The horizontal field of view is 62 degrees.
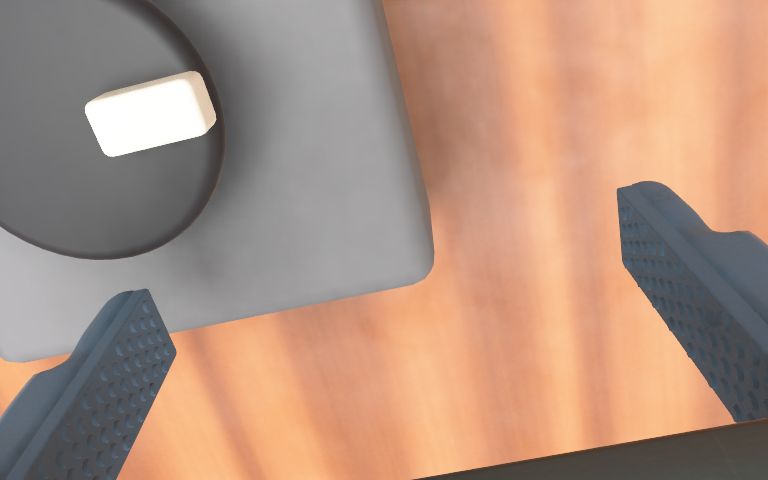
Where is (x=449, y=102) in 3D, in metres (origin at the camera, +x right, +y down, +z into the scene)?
(0.021, -0.044, 0.207)

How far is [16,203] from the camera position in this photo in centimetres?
14.7

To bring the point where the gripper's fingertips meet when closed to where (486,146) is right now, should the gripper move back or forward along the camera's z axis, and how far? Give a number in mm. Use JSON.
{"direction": "forward", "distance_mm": 60}

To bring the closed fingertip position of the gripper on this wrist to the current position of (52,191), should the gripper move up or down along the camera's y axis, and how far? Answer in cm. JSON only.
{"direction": "up", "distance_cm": 1.9}

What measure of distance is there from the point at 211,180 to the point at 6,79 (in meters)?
0.046

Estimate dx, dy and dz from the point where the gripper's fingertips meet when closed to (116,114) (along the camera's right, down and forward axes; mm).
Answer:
(-53, -33, -25)

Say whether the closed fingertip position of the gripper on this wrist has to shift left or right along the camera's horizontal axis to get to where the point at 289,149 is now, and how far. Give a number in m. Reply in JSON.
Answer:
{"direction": "left", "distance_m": 0.024}

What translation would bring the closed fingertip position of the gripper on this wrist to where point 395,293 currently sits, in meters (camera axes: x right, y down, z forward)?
(0.005, 0.012, 0.086)

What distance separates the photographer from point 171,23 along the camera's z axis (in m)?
0.133

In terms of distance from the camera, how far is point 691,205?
220 mm

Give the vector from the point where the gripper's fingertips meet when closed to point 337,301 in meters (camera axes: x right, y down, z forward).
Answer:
(-0.017, 0.015, 0.088)

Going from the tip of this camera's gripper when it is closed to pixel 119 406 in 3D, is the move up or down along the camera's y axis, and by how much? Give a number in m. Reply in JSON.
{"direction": "down", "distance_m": 0.026}

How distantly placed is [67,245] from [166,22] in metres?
0.058

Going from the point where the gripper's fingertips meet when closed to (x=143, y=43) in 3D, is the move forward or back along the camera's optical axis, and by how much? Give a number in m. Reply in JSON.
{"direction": "back", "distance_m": 0.022}

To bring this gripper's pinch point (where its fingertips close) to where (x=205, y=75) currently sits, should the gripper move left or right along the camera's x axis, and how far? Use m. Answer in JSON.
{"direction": "left", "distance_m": 0.038}

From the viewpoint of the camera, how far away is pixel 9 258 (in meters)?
0.178

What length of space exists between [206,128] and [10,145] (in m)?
0.047

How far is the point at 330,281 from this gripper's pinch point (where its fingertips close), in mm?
31

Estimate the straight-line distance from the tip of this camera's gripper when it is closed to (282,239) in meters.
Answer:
0.036

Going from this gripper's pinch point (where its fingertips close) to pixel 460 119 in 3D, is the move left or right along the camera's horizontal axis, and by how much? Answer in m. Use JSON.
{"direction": "right", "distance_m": 0.025}
